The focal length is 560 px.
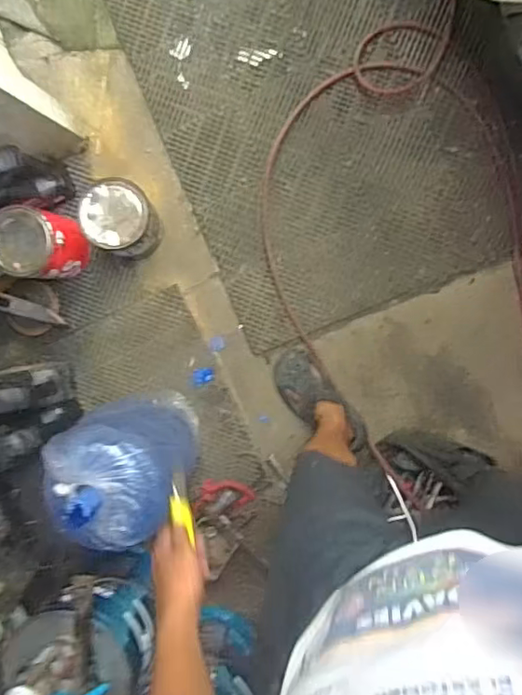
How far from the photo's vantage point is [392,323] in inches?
55.48

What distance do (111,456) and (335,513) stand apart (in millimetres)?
488

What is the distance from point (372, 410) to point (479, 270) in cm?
43.5

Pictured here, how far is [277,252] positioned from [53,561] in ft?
3.298

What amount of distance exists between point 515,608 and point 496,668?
7.2 centimetres

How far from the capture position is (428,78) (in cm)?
131.4

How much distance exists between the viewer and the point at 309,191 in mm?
1381

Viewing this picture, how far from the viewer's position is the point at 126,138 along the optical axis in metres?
1.434

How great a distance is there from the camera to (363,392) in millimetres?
1434

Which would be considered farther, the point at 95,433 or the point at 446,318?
the point at 446,318

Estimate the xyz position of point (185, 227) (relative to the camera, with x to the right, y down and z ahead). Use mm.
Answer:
(-193, -309, 1436)

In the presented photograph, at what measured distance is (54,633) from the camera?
1143 millimetres

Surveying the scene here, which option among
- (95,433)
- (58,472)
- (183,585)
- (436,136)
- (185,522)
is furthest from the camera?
(436,136)

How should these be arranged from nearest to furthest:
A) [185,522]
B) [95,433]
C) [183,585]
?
[183,585] → [185,522] → [95,433]

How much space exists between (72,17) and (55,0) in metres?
0.064

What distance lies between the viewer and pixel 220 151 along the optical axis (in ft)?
4.592

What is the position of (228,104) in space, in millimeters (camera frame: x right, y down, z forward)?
(-79, -599, 1374)

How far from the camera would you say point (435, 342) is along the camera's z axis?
55.21 inches

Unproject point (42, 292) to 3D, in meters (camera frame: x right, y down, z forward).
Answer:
(-0.580, -0.145, 1.480)

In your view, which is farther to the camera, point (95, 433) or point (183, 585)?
point (95, 433)

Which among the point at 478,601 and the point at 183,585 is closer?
the point at 478,601

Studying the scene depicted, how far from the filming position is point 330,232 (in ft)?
4.554

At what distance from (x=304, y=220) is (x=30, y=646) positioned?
1120 mm
